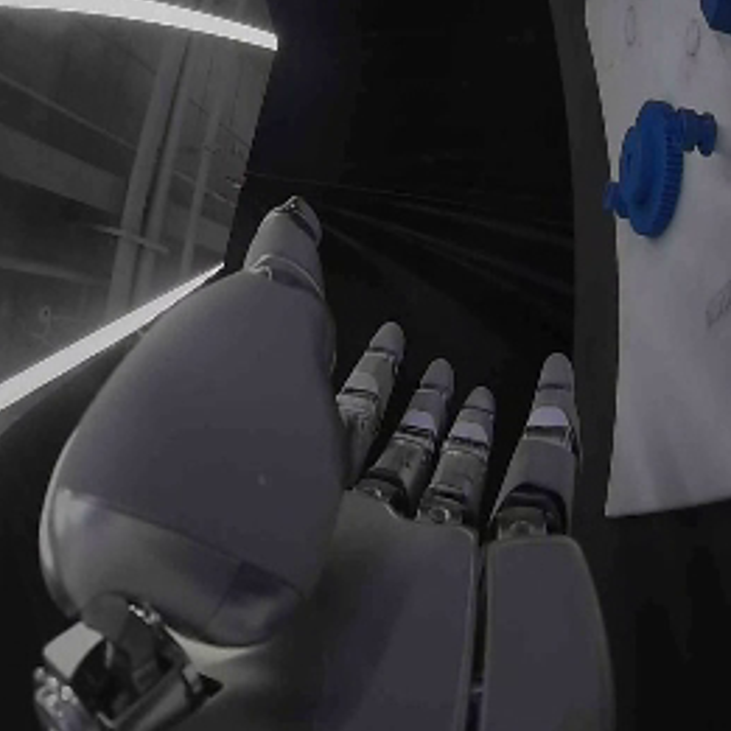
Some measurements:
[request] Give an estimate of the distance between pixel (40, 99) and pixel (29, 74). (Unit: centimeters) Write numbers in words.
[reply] thirteen centimetres
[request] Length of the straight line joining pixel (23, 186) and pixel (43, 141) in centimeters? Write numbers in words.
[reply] twenty-three centimetres
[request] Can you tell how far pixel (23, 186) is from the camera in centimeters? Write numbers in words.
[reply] one hundred thirty centimetres
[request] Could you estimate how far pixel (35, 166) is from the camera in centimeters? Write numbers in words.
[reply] one hundred thirty-four centimetres
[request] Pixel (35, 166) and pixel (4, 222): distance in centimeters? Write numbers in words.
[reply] thirty centimetres
